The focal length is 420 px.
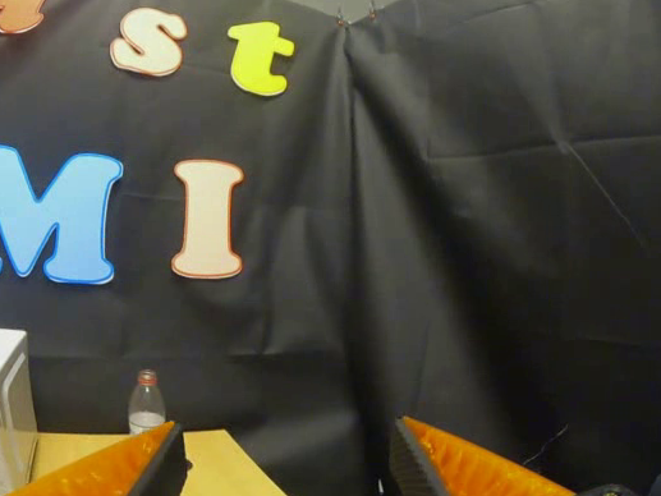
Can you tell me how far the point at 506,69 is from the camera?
722 millimetres

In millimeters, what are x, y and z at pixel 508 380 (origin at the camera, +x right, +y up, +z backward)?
(360, -293, -722)

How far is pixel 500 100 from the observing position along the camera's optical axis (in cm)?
73.6

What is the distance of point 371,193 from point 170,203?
471mm

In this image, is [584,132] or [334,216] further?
[334,216]

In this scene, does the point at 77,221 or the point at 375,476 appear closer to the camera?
the point at 77,221

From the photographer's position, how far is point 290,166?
102.0cm

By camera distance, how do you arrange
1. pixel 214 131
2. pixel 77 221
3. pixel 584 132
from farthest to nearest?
pixel 214 131
pixel 77 221
pixel 584 132

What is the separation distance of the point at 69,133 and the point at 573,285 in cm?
104.3

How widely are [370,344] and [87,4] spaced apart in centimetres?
119.4

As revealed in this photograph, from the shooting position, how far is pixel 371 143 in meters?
1.013

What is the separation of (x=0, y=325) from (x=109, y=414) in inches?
12.63

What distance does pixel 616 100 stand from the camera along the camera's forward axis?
53.6 cm

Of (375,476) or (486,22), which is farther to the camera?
(375,476)

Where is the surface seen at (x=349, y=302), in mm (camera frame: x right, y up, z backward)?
(48, -149, -981)

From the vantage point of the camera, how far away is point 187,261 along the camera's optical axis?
2.840ft

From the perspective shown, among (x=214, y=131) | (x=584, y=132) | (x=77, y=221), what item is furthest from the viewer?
(x=214, y=131)

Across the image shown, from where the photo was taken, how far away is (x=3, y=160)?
0.629 m

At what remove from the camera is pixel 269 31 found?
1.028m

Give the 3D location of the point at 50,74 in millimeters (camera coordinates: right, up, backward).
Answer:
(-616, 454, -684)

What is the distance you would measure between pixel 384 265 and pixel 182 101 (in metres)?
0.651

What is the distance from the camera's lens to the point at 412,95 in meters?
0.931

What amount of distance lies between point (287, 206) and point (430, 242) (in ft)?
1.195
